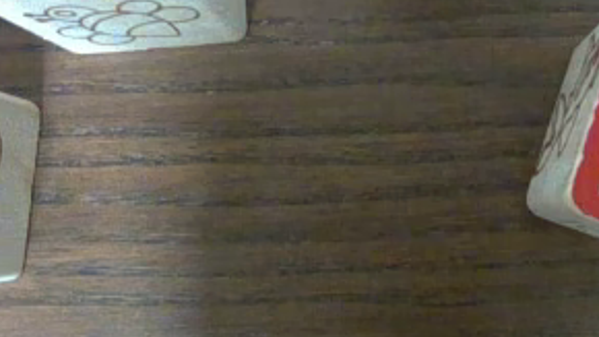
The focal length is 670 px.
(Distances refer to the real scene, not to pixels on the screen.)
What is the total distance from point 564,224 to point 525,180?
0.036ft

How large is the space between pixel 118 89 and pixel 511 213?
69mm

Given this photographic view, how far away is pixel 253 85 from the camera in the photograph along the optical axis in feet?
0.383

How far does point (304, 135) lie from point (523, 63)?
39 mm

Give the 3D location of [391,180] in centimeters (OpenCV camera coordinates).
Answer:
(1.6, 0.2, 11.2)

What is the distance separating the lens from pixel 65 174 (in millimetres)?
121

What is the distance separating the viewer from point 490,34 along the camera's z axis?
111 millimetres

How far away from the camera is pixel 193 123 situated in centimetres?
11.8

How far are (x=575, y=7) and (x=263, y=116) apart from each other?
0.056m

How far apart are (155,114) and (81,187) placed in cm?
1.7

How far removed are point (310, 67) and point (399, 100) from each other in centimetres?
1.6

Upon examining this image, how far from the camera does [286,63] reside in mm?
116

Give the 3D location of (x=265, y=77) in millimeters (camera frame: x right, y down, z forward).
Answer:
(-5, -15, 117)

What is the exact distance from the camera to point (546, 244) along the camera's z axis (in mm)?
107

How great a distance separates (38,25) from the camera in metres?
0.104

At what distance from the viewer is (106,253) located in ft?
0.389

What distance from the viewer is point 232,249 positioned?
0.378ft

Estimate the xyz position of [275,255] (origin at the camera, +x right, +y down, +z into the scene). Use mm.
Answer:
(-4, 15, 114)
